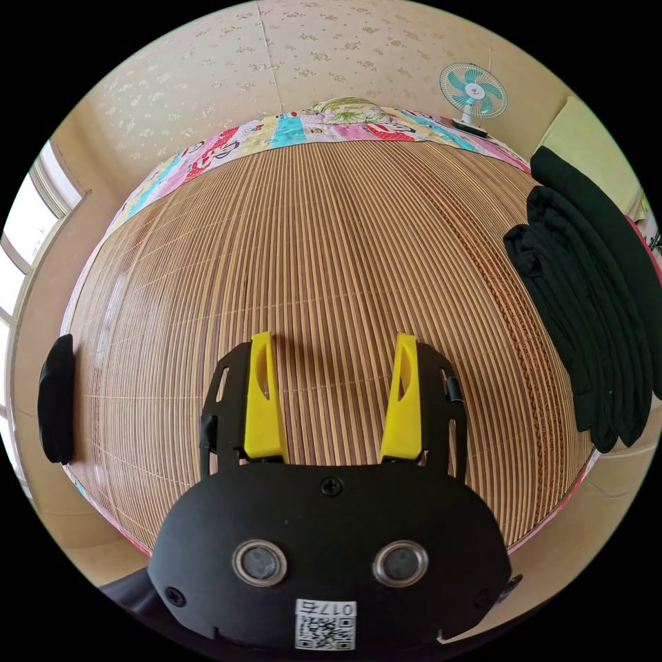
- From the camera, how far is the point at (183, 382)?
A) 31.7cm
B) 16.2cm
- B
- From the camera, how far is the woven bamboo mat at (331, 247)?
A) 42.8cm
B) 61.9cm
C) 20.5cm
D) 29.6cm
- C
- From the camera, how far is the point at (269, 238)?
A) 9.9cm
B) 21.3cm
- B
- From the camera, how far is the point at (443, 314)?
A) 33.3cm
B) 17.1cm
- B
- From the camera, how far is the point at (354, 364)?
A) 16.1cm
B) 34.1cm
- A
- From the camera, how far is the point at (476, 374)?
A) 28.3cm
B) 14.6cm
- B
